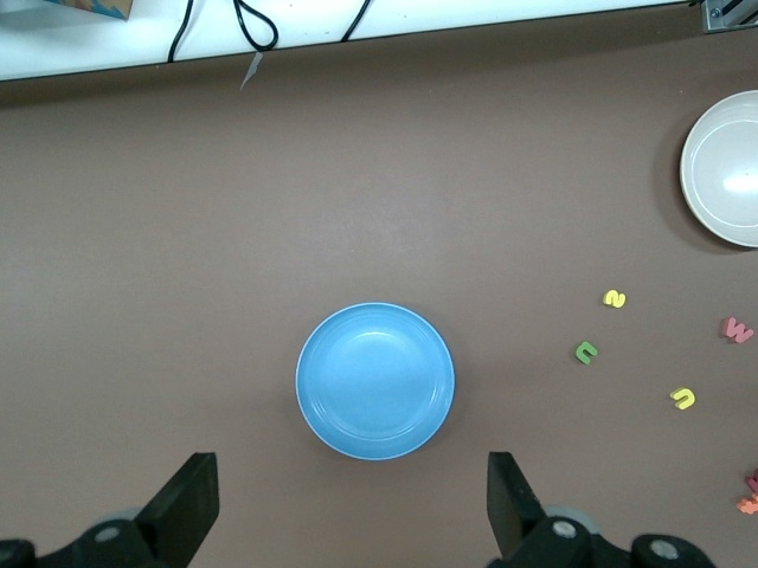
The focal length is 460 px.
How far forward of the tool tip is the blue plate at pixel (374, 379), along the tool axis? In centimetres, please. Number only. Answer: 41.8
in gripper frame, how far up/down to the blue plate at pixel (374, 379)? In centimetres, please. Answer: down by 9.0
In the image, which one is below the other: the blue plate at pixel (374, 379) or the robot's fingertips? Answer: the robot's fingertips
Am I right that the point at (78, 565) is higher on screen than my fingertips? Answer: no
